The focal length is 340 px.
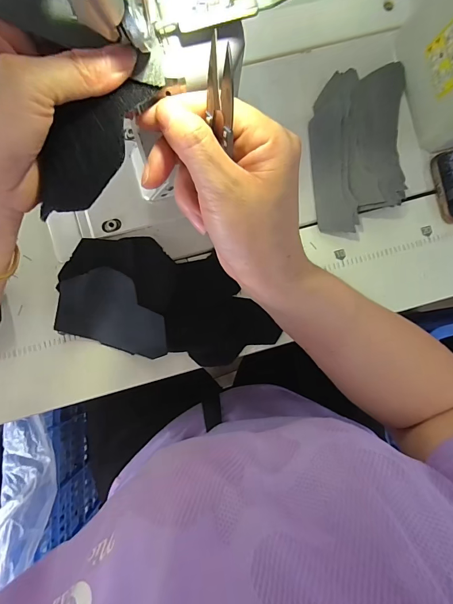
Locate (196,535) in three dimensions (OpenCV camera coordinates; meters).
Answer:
(-0.015, 0.118, 0.173)

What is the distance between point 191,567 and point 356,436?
0.393 ft

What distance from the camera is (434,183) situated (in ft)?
1.217

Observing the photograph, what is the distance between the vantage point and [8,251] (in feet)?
0.640

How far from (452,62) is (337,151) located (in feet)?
0.377

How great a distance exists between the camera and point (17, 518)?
42.8 centimetres

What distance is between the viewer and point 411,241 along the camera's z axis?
370 millimetres

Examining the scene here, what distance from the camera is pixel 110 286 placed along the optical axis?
0.343 m

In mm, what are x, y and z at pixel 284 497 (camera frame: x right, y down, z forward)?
(32, 108, 188)

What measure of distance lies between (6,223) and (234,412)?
30.8cm

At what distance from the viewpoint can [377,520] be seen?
0.170 meters

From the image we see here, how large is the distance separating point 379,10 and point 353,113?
129mm

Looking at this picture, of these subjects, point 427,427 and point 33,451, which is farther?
point 33,451

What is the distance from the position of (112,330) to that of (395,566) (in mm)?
283

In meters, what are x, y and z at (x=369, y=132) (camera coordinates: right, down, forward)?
(0.148, -0.174, 0.351)

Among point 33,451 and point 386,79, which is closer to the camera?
point 386,79

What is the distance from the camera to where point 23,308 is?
1.133ft

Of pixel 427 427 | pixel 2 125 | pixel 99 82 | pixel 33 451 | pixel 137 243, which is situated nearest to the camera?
pixel 2 125

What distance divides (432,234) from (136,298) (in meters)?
0.322

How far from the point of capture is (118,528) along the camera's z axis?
0.610ft

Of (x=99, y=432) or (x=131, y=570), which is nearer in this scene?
(x=131, y=570)

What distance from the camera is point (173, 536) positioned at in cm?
17.2

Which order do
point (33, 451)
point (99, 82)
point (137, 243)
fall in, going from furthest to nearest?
point (33, 451), point (137, 243), point (99, 82)
